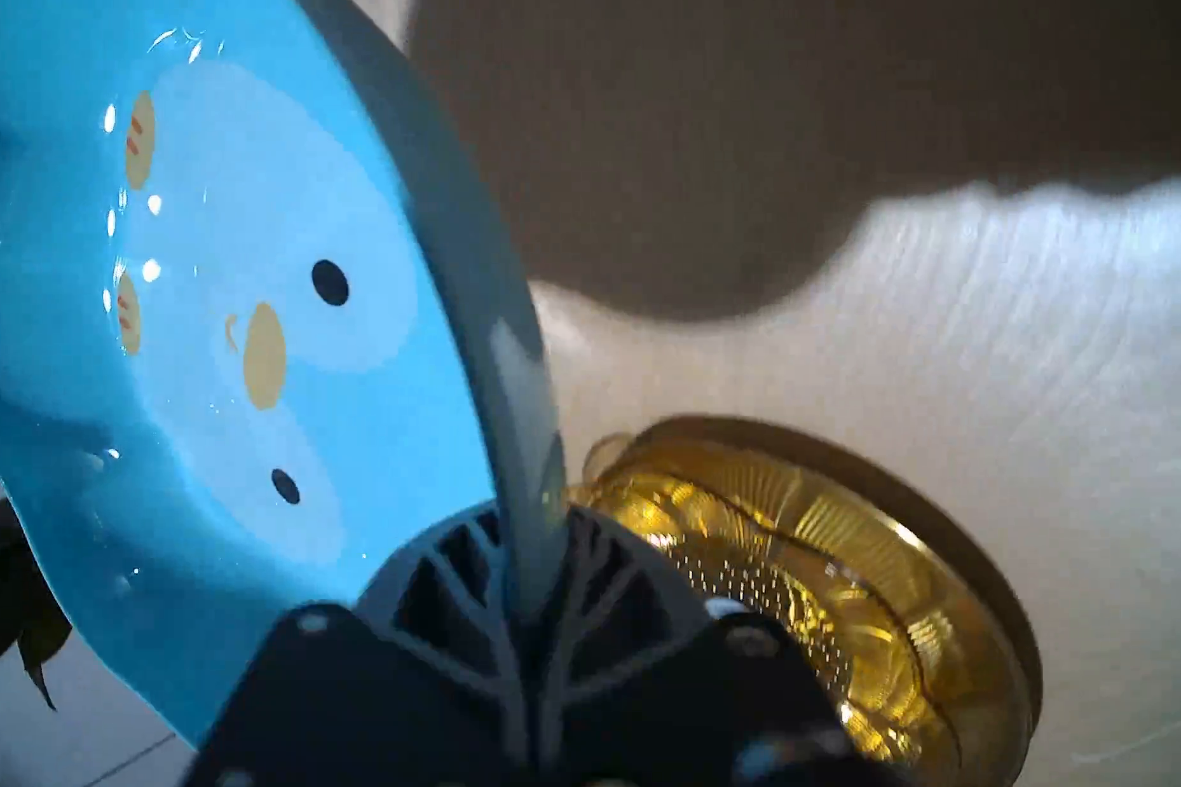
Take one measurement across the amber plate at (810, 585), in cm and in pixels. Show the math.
Real size: about 19.6 cm
Opposite edges: (662, 419), (1029, 744)
Size in the image = sqrt((1029 - 662)^2 + (744 - 419)^2) = 490 px
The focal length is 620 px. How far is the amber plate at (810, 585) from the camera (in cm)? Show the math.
Depth = focal length * real size / size in the image = 620 * 19.6 / 490 = 24.8 cm
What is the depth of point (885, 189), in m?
0.178
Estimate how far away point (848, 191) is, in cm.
18.6
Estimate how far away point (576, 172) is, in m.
0.264
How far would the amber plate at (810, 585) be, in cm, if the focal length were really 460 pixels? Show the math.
Depth = focal length * real size / size in the image = 460 * 19.6 / 490 = 18.4 cm
